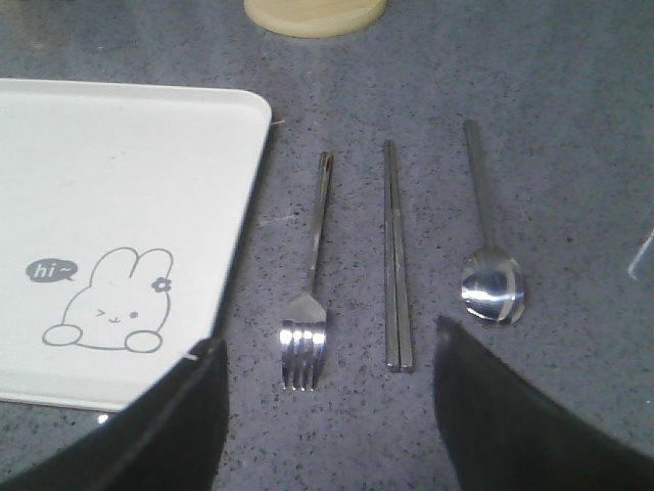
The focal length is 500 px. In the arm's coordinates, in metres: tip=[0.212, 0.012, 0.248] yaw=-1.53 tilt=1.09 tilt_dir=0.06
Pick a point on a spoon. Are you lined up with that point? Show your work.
Spoon: at (494, 283)
Spot straight below the gripper: below the image
Offset right in the image ≈ 0.088 m
Offset up in the image ≈ 0.123 m
Image right, in the arm's axes = (cos(yaw), sin(yaw)) = (cos(-1.53), sin(-1.53)) = (0.041, -0.999)
Image up, in the arm's axes = (-sin(yaw), cos(yaw)) = (0.999, 0.041)
Move = offset right × image right + offset up × image up = 0.088 × (0.041, -0.999) + 0.123 × (0.999, 0.041) = (0.126, -0.083) m
New position = tip + move = (0.212, 0.012) + (0.126, -0.083) = (0.338, -0.071) m
Length of the move = √(0.126² + (-0.083)²) = 0.151 m
Lined up (within 0.02 m)? 0.151 ≥ 0.02, so no
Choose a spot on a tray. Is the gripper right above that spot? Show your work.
Tray: at (126, 179)
Spot straight below the gripper: below the image
Offset right in the image ≈ -0.154 m
Offset up in the image ≈ 0.219 m
Image right, in the arm's axes = (cos(yaw), sin(yaw)) = (cos(-1.53), sin(-1.53)) = (0.041, -0.999)
Image up, in the arm's axes = (-sin(yaw), cos(yaw)) = (0.999, 0.041)
Move = offset right × image right + offset up × image up = -0.154 × (0.041, -0.999) + 0.219 × (0.999, 0.041) = (0.212, 0.163) m
New position = tip + move = (0.212, 0.012) + (0.212, 0.163) = (0.424, 0.175) m
Length of the move = √(0.212² + 0.163²) = 0.267 m
Lined up (within 0.02 m)? 0.267 ≥ 0.02, so no
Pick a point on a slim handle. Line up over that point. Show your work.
Slim handle: at (471, 128)
Spot straight below the gripper: below the image
Offset right in the image ≈ 0.104 m
Offset up in the image ≈ 0.270 m
Image right, in the arm's axes = (cos(yaw), sin(yaw)) = (cos(-1.53), sin(-1.53)) = (0.041, -0.999)
Image up, in the arm's axes = (-sin(yaw), cos(yaw)) = (0.999, 0.041)
Move = offset right × image right + offset up × image up = 0.104 × (0.041, -0.999) + 0.270 × (0.999, 0.041) = (0.274, -0.093) m
New position = tip + move = (0.212, 0.012) + (0.274, -0.093) = (0.486, -0.081) m
Length of the move = √(0.274² + (-0.093)²) = 0.289 m
Lined up before the move (within 0.02 m)? 0.289 ≥ 0.02, so no
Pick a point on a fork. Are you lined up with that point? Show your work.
Fork: at (305, 319)
Spot straight below the gripper: below the image
Offset right in the image ≈ -0.023 m
Offset up in the image ≈ 0.099 m
Image right, in the arm's axes = (cos(yaw), sin(yaw)) = (cos(-1.53), sin(-1.53)) = (0.041, -0.999)
Image up, in the arm's axes = (-sin(yaw), cos(yaw)) = (0.999, 0.041)
Move = offset right × image right + offset up × image up = -0.023 × (0.041, -0.999) + 0.099 × (0.999, 0.041) = (0.098, 0.027) m
New position = tip + move = (0.212, 0.012) + (0.098, 0.027) = (0.310, 0.039) m
Length of the move = √(0.098² + 0.027²) = 0.102 m
Lined up (within 0.02 m)? 0.102 ≥ 0.02, so no
